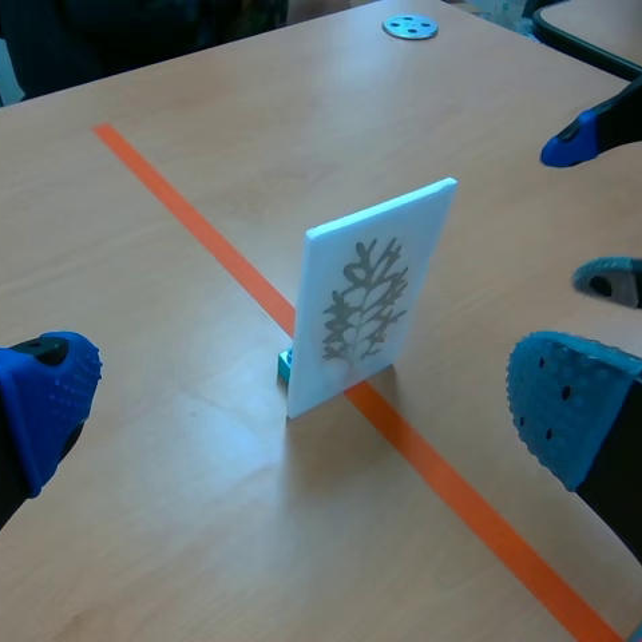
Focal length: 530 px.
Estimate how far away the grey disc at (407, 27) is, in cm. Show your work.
True size ≈ 7.8 cm
Edges: (383, 27), (438, 27)
Size in the image = 438 − 383 = 55 px
Distance from the camera = focal length × true size / size in the image = 530 × 7.8 / 55 = 75.2 cm
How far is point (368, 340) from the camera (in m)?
0.322
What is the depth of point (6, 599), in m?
0.269
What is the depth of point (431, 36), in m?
0.714
